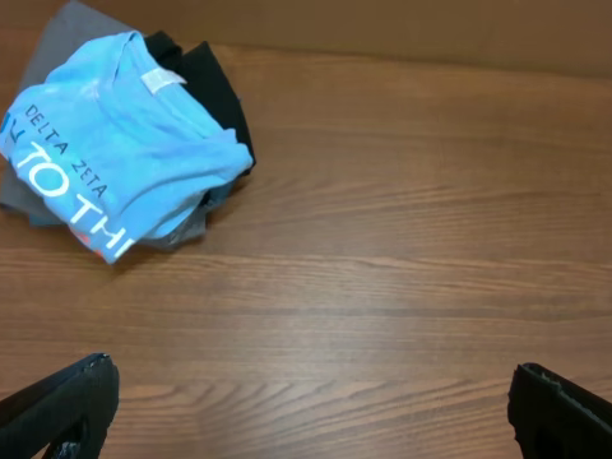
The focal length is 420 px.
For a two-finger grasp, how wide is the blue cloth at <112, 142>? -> ~227 mm
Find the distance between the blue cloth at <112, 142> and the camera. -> ~444 mm
